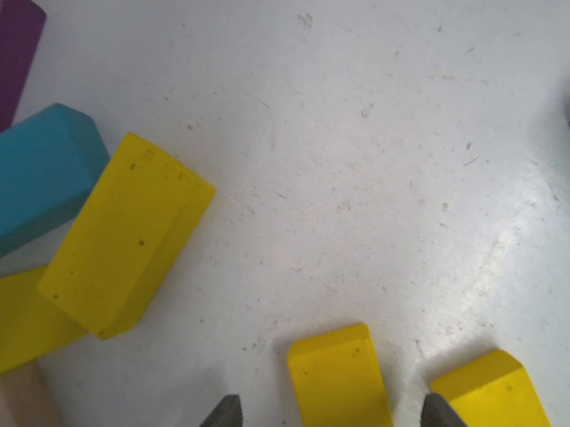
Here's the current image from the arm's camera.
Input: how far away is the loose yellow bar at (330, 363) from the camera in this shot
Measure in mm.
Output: It's about 93 mm away.
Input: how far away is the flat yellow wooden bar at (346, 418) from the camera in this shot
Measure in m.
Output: Somewhere near 0.091 m.
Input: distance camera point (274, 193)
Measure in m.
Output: Around 0.115 m.
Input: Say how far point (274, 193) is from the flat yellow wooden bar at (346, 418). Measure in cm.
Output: I get 7.7 cm.
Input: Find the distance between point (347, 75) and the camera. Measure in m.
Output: It's roughly 0.112 m from the lens.
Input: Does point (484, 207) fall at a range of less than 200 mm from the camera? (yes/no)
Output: yes
